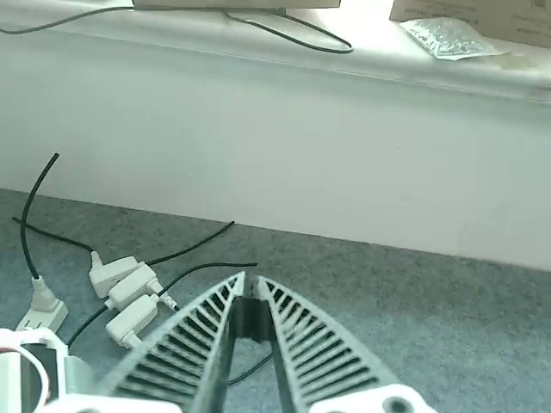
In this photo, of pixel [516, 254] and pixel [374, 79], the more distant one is pixel [516, 254].
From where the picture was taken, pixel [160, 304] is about 428 mm away.
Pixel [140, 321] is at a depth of 387 mm.
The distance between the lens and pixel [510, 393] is 395 mm.
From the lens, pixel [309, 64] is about 343 mm away.
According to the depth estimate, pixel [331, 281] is 471 mm from the camera.
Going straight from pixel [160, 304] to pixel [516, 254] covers 447 mm.
